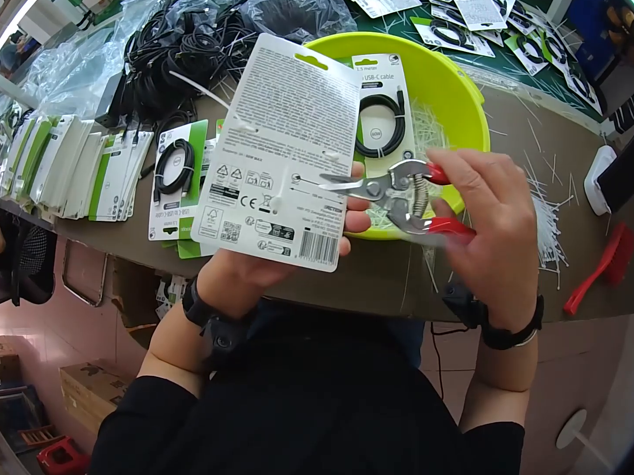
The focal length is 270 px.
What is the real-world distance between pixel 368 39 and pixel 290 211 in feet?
0.929

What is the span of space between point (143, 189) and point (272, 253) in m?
0.374

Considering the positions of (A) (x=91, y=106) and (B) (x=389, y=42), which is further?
(A) (x=91, y=106)

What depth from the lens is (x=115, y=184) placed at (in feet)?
1.297

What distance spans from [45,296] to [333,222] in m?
1.424

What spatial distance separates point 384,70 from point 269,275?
0.979 ft

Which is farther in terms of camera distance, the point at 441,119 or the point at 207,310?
the point at 441,119

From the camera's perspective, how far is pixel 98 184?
15.80 inches

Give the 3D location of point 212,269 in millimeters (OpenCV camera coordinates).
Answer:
(-87, 28, 211)

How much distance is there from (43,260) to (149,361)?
1163 millimetres

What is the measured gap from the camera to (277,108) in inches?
7.10

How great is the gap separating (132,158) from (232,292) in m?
0.381

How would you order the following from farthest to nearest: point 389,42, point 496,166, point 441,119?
point 441,119 > point 389,42 > point 496,166

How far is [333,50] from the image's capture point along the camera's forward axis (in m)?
0.298

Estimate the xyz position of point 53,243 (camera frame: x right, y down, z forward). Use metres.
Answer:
(-1.205, 0.055, 0.784)

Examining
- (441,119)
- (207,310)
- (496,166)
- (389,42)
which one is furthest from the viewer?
(441,119)

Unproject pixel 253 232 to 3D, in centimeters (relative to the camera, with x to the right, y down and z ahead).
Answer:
(-4.0, -0.3, 16.8)

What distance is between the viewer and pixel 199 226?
155 millimetres

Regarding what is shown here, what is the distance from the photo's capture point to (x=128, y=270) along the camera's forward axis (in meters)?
0.652

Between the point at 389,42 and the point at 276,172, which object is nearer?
the point at 276,172

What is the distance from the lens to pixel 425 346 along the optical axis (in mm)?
512

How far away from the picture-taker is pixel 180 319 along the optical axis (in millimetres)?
243

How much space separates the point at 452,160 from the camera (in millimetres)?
160
